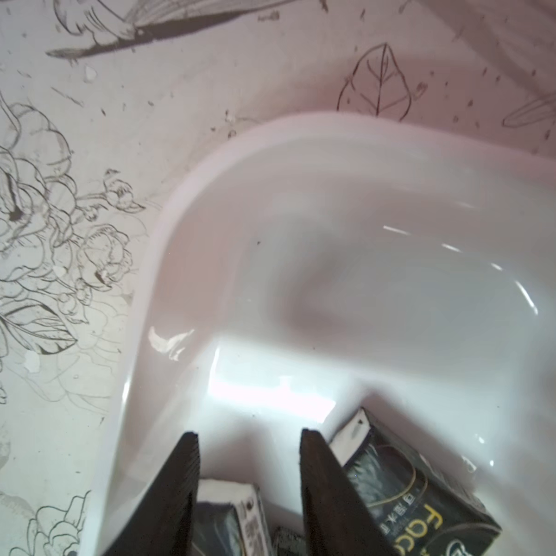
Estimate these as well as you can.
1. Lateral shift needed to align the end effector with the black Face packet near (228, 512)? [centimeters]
left: 1.1 centimeters
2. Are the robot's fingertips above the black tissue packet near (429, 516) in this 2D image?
yes
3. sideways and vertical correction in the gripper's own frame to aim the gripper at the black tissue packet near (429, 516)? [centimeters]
right: 7.0 centimeters, down: 4.7 centimeters
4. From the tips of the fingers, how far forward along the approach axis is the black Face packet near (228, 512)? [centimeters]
2.1 centimeters
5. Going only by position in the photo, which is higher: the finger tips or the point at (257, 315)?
the point at (257, 315)
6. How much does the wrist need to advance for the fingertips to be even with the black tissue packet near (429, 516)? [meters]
0.008 meters
